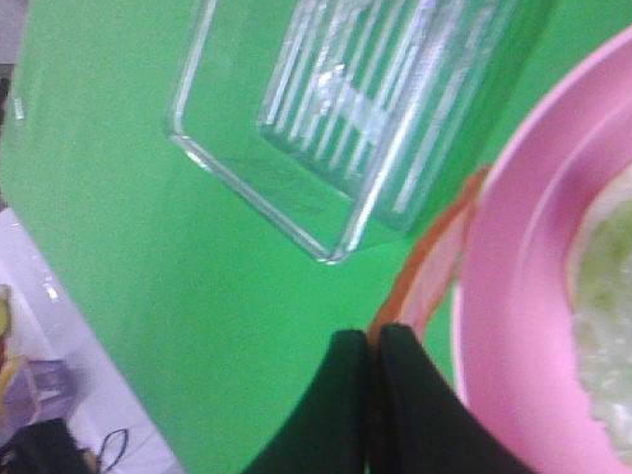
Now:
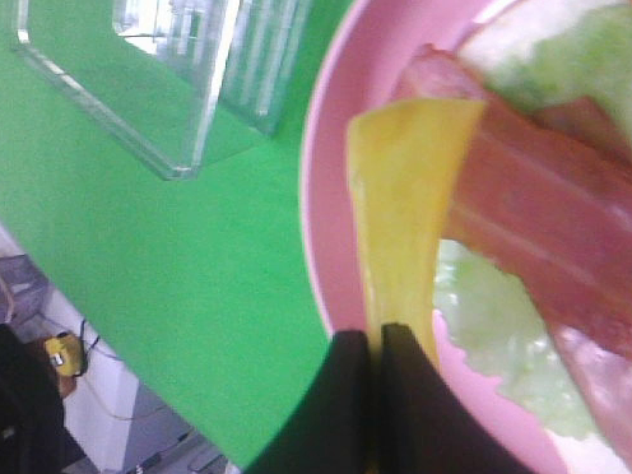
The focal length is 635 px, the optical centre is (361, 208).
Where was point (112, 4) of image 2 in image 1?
[256, 107]
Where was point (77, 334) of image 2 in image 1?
[95, 452]
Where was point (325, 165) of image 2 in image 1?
[482, 257]
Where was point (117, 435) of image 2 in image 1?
out of view
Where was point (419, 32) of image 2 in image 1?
[595, 137]
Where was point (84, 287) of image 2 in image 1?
[158, 383]
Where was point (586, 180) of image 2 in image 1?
out of view
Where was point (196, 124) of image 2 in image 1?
[355, 207]
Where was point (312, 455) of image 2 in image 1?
on the gripper
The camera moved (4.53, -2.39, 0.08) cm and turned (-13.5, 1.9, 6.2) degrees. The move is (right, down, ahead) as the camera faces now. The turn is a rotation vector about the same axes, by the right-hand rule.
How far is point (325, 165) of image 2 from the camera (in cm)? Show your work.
Match in image 1: (482, 257)
Lens distortion: small
Without the rotation = (482, 257) rotated by (13.5, -1.9, -6.2) degrees = (458, 94)
Parallax in x = 458 - 325 = 133 px
Pixels from centre = 458 - 361 = 97 px
Depth = (focal length × move right - pixels from centre × move ahead) / parallax = (635 × 4.53 - 97 × 0.08) / 133 = (2876.55 - 7.76) / 133 = 2868.79 / 133 = 21.6 cm
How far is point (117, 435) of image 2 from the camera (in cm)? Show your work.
Match in image 1: out of view, so can't triangulate
Estimated depth ≈ 104.1 cm
